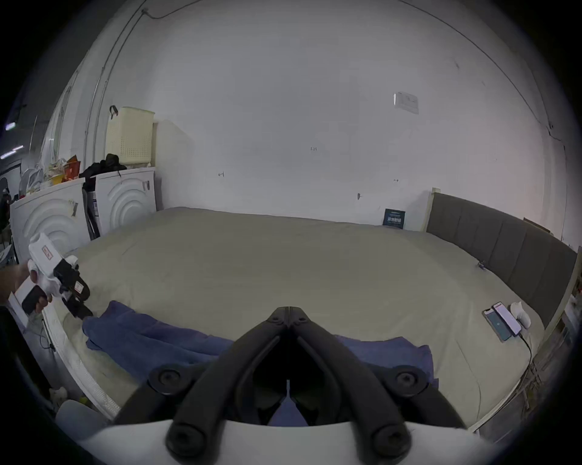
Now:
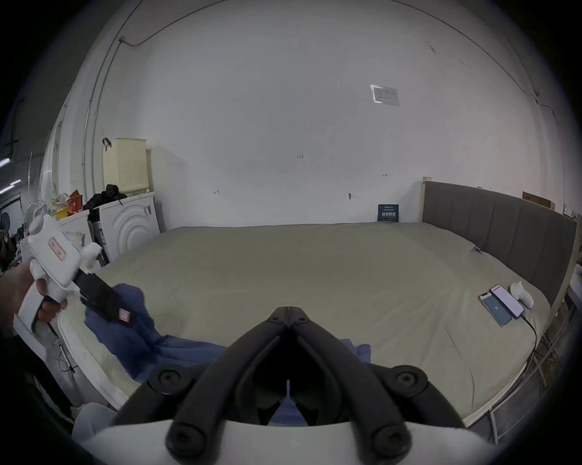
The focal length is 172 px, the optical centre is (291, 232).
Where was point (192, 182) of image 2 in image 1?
[196, 161]
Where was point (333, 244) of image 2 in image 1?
[341, 242]
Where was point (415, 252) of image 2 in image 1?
[423, 261]
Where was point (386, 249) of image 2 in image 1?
[395, 254]
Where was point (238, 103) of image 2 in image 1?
[256, 86]
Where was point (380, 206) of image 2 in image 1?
[387, 211]
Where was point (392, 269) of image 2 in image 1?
[402, 275]
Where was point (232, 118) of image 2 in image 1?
[247, 100]
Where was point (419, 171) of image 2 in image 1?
[429, 181]
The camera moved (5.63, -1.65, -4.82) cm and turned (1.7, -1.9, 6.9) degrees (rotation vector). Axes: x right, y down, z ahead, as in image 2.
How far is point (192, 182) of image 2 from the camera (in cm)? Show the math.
Same point in image 1: (196, 161)
Lens distortion: too large to triangulate
Depth ≈ 119.3 cm
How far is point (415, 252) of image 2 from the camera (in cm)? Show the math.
Same point in image 1: (423, 261)
Lens distortion: too large to triangulate
Depth ≈ 60.6 cm
